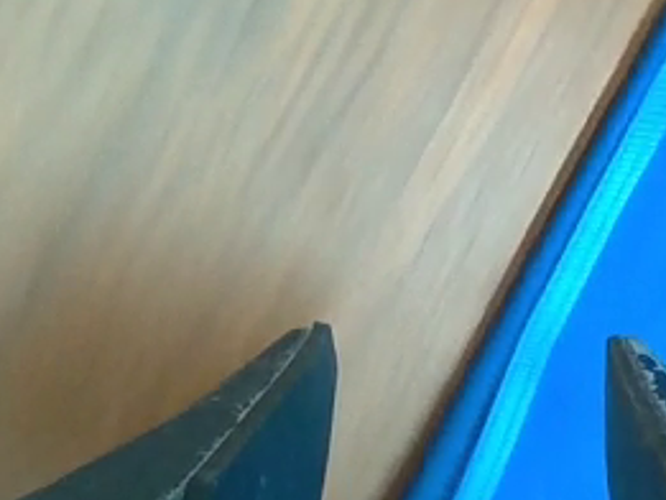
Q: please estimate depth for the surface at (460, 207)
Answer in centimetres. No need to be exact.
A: 23
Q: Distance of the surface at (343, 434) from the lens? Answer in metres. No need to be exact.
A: 0.22
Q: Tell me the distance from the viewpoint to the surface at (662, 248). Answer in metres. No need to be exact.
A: 0.24
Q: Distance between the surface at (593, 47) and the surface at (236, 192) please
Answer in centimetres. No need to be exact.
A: 9
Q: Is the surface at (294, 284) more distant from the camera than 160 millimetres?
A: Yep
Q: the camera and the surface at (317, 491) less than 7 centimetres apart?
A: Nope
